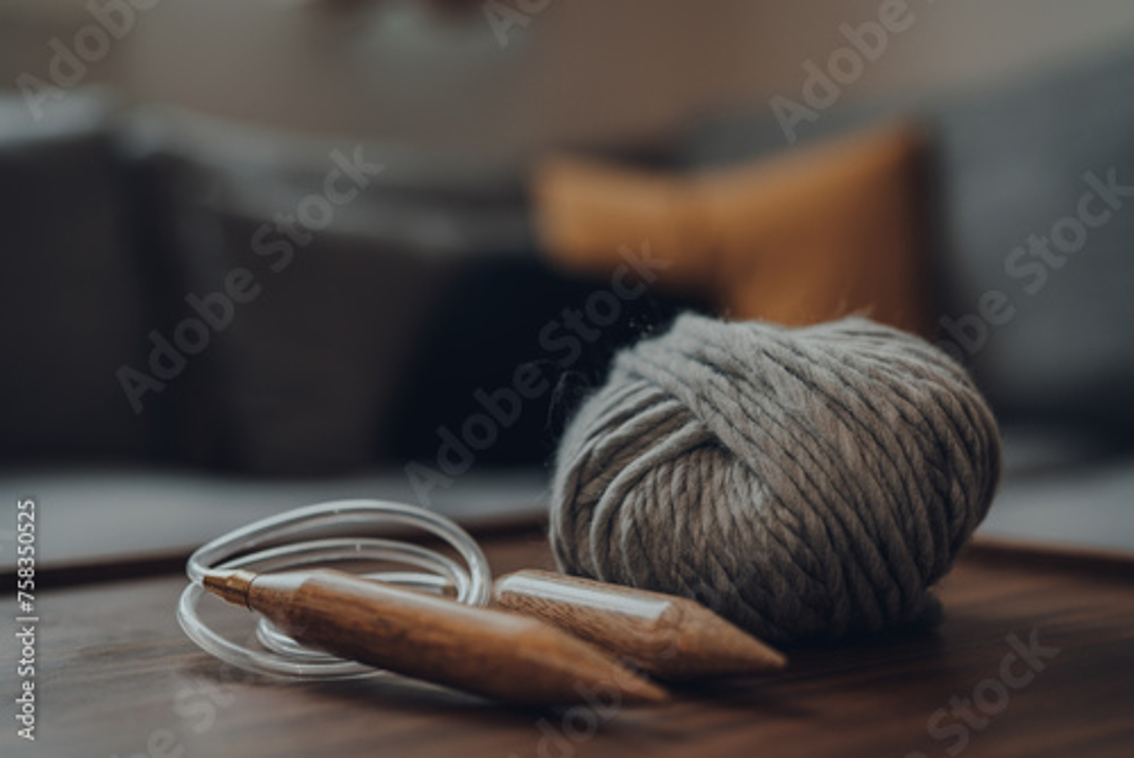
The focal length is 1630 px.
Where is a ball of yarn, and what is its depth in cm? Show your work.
Position in the image: (779, 475)
Opposite edges: (556, 475), (996, 470)
Size in pixels = sqrt((996 - 556)^2 + (475 - 470)^2) = 440 px
Real size: about 12.4 cm
Depth = focal length * real size / size in pixels = 1630 * 12.4 / 440 = 45.9 cm
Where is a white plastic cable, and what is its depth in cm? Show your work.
Position in the image: (323, 554)
Opposite edges: (178, 613), (470, 538)
Size in pixels = sqrt((470 - 178)^2 + (613 - 538)^2) = 301 px
Real size: about 9.9 cm
Depth = focal length * real size / size in pixels = 1630 * 9.9 / 301 = 53.6 cm
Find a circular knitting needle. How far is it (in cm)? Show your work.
Position in the image: (432, 638)
Opposite edges: (205, 579), (663, 697)
Size in pixels = sqrt((663 - 205)^2 + (697 - 579)^2) = 473 px
Real size: about 12.2 cm
Depth = focal length * real size / size in pixels = 1630 * 12.2 / 473 = 42.0 cm
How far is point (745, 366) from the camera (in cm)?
46.7
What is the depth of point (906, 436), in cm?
45.2
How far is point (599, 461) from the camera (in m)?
0.477
